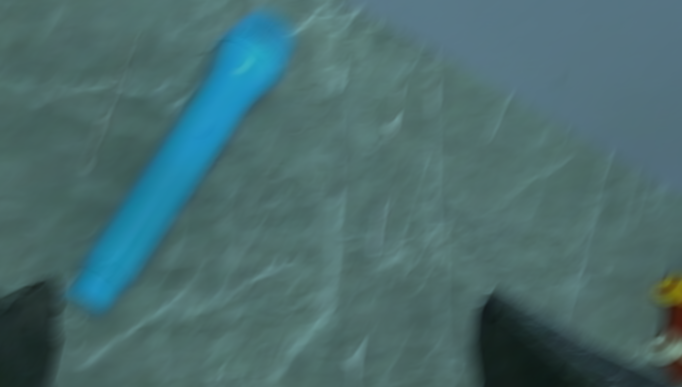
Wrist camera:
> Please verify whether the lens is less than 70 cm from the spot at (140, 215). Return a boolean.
true
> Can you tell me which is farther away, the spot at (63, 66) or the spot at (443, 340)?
spot at (443, 340)
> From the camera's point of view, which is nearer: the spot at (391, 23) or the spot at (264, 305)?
spot at (264, 305)
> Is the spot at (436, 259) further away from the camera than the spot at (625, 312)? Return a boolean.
false
